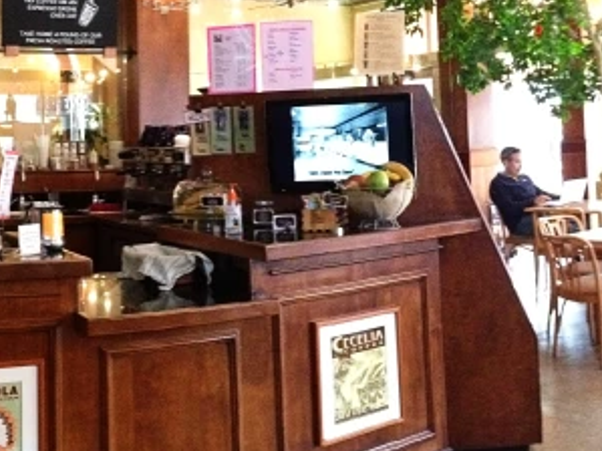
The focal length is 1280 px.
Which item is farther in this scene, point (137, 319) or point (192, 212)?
point (192, 212)

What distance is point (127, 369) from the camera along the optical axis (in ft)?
12.9

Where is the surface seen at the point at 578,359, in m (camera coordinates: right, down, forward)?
(1.60, 0.77, 7.27)

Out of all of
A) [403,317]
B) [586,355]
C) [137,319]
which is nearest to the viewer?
[137,319]

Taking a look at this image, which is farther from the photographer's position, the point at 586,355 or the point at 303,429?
the point at 586,355

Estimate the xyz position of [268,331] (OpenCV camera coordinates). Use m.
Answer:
(-0.10, 0.35, 4.24)

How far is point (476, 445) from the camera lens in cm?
486

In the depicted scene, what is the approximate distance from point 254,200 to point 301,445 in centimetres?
114

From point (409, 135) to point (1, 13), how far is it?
12.4 feet

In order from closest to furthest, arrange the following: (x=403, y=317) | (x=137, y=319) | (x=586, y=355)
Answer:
(x=137, y=319)
(x=403, y=317)
(x=586, y=355)

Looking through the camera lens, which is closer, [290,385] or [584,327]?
[290,385]

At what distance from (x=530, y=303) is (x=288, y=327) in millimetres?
5681

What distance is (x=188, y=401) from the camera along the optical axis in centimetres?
406

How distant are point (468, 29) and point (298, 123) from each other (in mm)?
4124

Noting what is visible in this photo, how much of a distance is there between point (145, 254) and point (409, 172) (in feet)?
3.32

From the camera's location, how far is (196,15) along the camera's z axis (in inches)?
612

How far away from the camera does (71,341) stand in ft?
12.7

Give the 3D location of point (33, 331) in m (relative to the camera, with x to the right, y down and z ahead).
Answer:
(-0.78, 0.31, 3.82)

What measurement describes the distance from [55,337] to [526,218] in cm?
666

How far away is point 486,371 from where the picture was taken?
485cm

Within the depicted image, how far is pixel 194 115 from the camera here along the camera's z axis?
5.28m

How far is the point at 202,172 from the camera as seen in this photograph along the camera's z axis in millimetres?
5192

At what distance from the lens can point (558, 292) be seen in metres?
7.24
